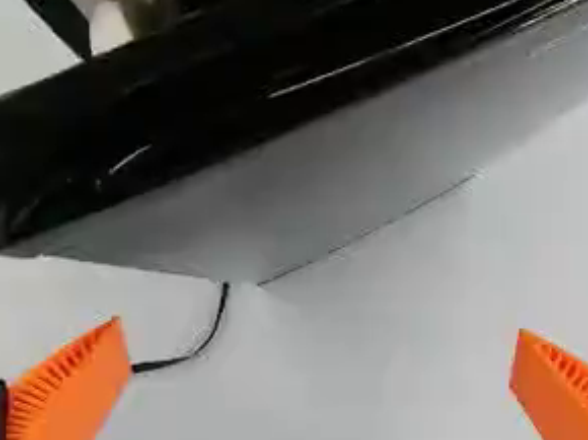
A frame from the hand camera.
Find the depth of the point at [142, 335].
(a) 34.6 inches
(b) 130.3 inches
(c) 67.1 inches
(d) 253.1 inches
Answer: a
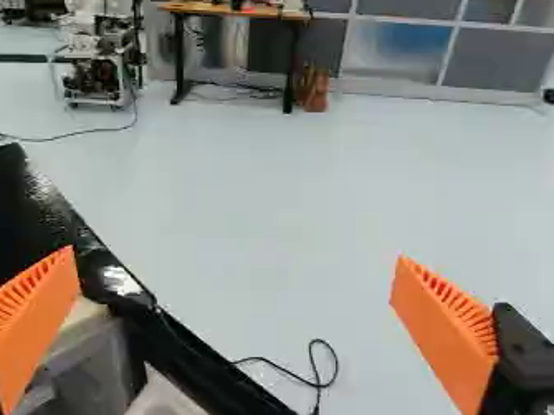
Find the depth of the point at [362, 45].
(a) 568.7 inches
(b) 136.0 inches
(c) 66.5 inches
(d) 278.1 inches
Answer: b
